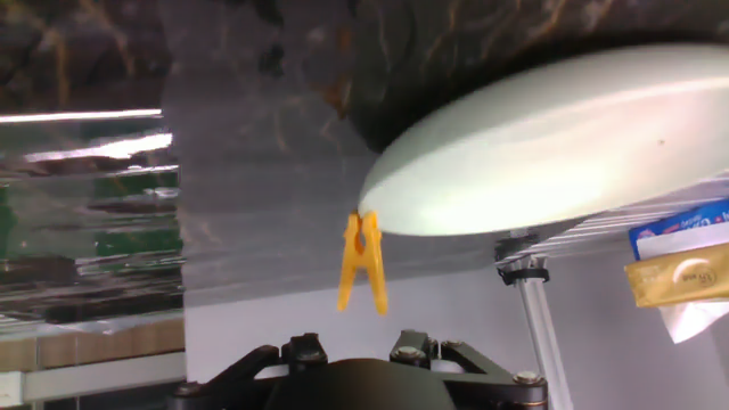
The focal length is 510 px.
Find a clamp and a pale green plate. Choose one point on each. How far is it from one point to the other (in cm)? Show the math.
Clamp: pixel (363, 262), depth ≈ 26.7 cm
Pale green plate: pixel (547, 136), depth ≈ 26.0 cm
Difference across the image ≈ 11.3 cm
Depth difference = 26.7 - 26.0 = 0.7 cm
Total distance = sqrt(difference across the image^2 + depth difference^2) = sqrt(11.3^2 + 0.7^2) = 11.3 cm
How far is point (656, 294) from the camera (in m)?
0.581
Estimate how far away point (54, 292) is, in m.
0.480
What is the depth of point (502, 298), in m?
0.946
